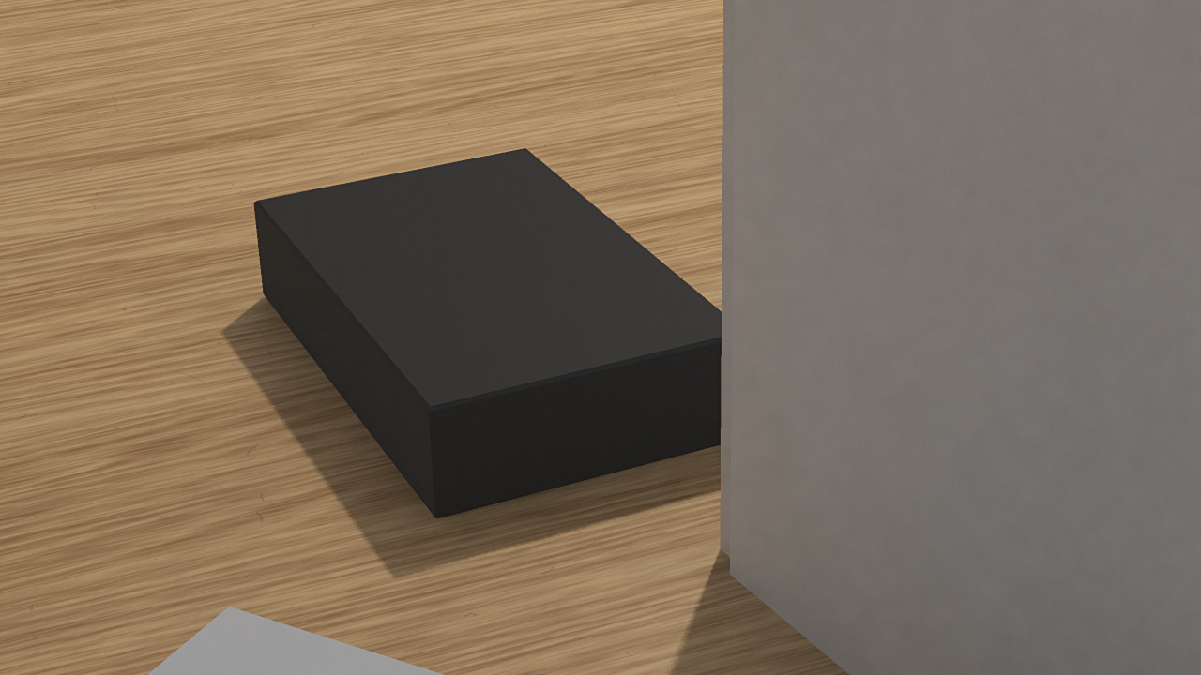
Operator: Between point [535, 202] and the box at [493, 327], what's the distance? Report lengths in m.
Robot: 0.068m
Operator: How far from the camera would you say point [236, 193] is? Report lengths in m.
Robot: 0.603m
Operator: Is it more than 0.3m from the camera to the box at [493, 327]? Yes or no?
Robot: yes
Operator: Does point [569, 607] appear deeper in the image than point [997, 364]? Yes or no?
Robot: yes
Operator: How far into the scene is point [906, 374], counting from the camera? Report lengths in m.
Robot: 0.354m
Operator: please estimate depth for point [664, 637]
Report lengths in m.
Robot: 0.407m
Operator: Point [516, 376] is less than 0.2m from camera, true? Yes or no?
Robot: no
